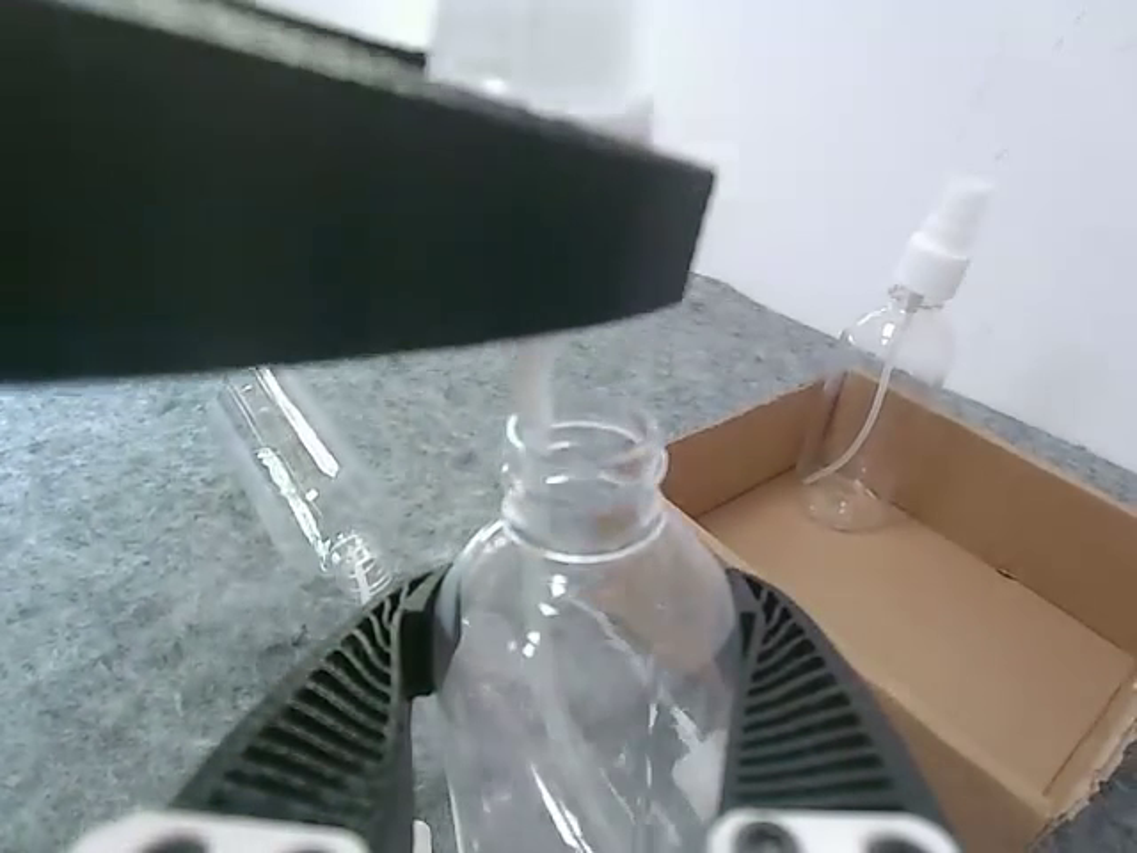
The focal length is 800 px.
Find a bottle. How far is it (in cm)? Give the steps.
Position in the image: (901, 345)
Opposite edges: (830, 525), (961, 178)
Size in pixels = sqrt((961 - 830)^2 + (525 - 178)^2) = 371 px
Actual size ≈ 14.8 cm
Distance from the camera = focal length * actual size / size in pixels = 800 * 14.8 / 371 = 31.9 cm
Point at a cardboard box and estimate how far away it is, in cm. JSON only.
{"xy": [981, 612], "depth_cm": 31.8}
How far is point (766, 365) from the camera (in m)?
0.47
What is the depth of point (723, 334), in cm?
49.9
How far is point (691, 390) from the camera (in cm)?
43.7
